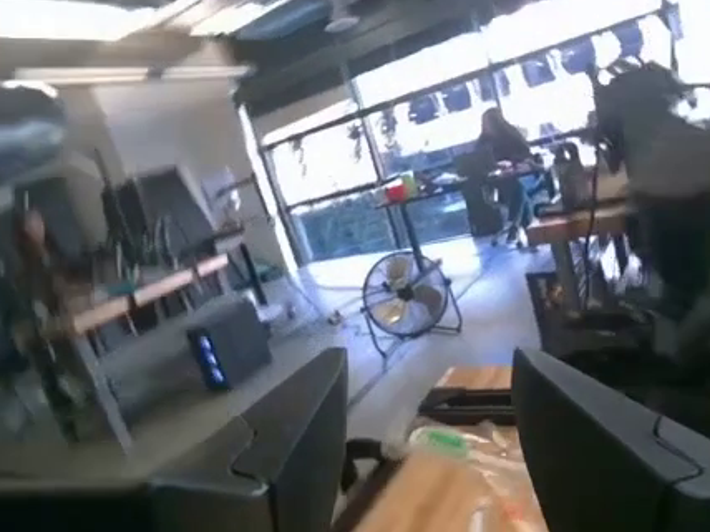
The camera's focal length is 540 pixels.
Estimate depth: pixel (148, 312).
(A) 12.2ft
(B) 7.0ft
Answer:
A
Report the depth difference of pixel (407, 32) with respect to pixel (669, 390).
(A) 14.7ft
(B) 31.5ft
Answer:
A
which one closer to camera, pixel (97, 297) or pixel (647, 188)?
(A) pixel (647, 188)
(B) pixel (97, 297)
Answer:
A
What's the range from the camera to pixel (374, 17)?
(A) 26.2ft
(B) 16.0ft
Answer:
B
